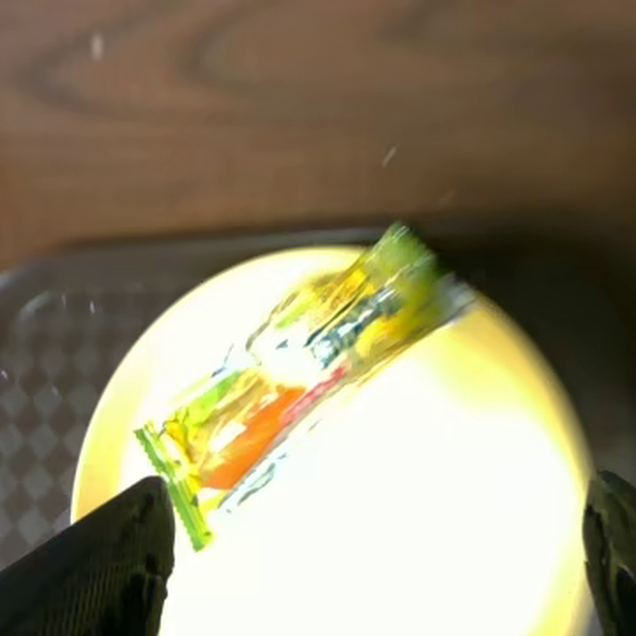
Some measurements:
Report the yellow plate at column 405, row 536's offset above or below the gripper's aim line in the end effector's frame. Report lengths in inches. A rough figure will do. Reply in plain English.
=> In the gripper's frame, the vertical correction needed to align with the yellow plate at column 405, row 536 is 3 inches down.
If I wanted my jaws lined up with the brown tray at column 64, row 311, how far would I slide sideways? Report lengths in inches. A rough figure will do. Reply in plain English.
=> The side-to-side move that centers the gripper on the brown tray at column 64, row 311 is 5 inches left.
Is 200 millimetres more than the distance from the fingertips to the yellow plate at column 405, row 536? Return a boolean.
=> true
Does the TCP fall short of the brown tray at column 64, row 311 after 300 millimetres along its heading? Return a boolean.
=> false
